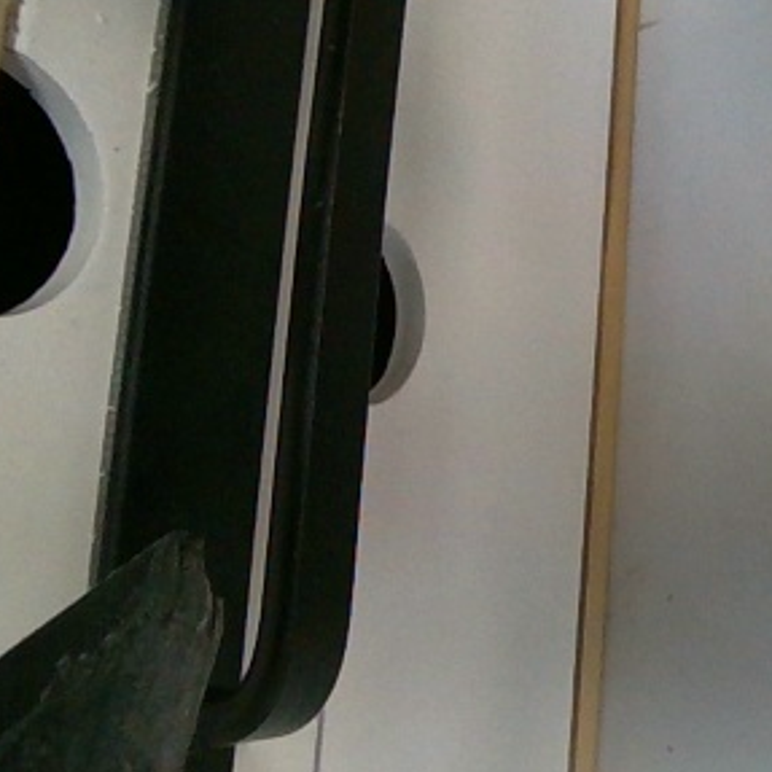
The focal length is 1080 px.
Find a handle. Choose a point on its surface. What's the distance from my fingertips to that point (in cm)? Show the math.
Where the fingertips would meet: pixel (634, 598), depth ~ 10.2 cm
Handle: pixel (238, 431), depth ~ 16.0 cm
Forward = object depth - fingertip depth = 16.0 - 10.2 = 5.8 cm
Right of the fingertips ~ -5.4 cm
Down from the fingertips ~ -1.3 cm
Distance = sqrt(forward**2 + right**2 + down**2) = sqrt(5.8**2 + (-5.4)**2 + (-1.3)**2) = 8.0 cm
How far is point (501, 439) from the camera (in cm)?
26.2
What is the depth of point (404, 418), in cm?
22.9
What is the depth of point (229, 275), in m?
0.165
